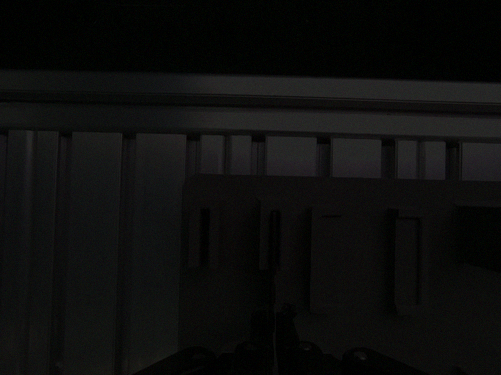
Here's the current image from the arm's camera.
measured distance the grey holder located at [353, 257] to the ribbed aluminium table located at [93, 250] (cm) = 15
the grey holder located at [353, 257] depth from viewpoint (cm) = 18
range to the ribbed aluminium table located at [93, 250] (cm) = 19
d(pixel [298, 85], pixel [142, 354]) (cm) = 19
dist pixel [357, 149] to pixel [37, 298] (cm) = 21
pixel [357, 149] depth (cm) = 19
